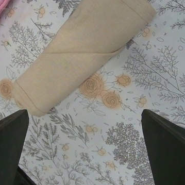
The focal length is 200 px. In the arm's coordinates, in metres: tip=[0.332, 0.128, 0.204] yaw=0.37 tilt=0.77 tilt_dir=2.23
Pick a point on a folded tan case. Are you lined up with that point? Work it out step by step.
Folded tan case: pixel (86, 40)
Where the gripper would land if it went straight down: (118, 84)
Gap right in the picture ≈ -0.047 m
Gap up in the picture ≈ 0.070 m
Picture right, in the arm's axes = (cos(yaw), sin(yaw)) = (cos(0.37), sin(0.37)) = (0.932, 0.362)
Picture up, in the arm's axes = (-sin(yaw), cos(yaw)) = (-0.362, 0.932)
Move = gap right × picture right + gap up × picture up = -0.047 × (0.932, 0.362) + 0.070 × (-0.362, 0.932) = (-0.069, 0.048) m
Target = tip + move = (0.332, 0.128) + (-0.069, 0.048) = (0.263, 0.176) m
Length of the move = √((-0.069)² + 0.048²) = 0.084 m
Lined up (within 0.02 m)? 0.084 ≥ 0.02, so no
